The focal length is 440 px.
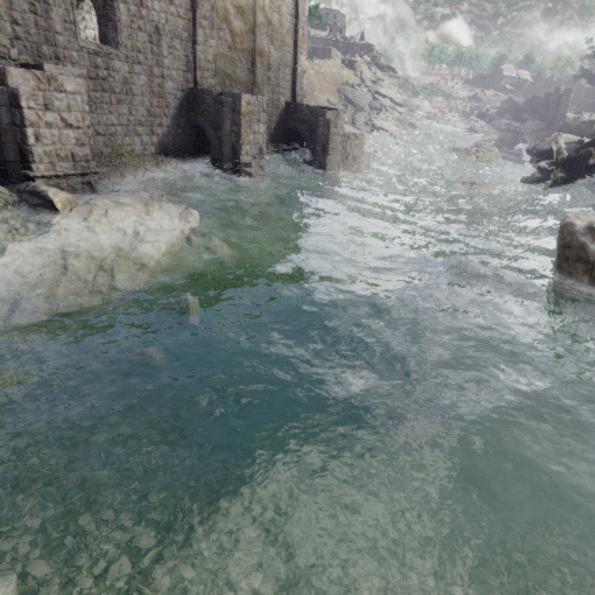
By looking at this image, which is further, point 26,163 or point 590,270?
point 26,163

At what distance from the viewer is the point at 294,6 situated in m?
28.6

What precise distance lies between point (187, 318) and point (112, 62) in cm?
1399

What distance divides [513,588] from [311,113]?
94.6ft

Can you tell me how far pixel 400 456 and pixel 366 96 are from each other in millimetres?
63117

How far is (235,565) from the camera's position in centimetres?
569

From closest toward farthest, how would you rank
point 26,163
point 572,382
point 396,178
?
point 572,382, point 26,163, point 396,178

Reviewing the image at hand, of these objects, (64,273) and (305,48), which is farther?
(305,48)

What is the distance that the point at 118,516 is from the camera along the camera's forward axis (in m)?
6.23

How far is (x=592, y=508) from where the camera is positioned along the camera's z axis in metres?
6.53

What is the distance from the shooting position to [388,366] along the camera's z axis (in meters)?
10.2

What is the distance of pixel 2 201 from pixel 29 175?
3.54 feet

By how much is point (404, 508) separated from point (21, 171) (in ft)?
47.2

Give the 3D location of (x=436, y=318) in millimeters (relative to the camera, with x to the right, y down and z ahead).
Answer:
(4163, 643, 12559)

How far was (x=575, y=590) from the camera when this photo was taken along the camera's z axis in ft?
17.5

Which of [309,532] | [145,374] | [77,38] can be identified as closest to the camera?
[309,532]

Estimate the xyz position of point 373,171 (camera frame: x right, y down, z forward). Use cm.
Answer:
(534, -859, 2983)

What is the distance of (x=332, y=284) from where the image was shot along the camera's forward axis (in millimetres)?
13846

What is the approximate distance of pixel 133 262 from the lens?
11.7 metres

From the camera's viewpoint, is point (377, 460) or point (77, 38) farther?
point (77, 38)

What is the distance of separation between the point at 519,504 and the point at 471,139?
6537 centimetres

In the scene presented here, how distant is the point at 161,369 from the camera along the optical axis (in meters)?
9.11

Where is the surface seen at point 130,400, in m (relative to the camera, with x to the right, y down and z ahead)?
(-2.96, 1.89, 8.26)
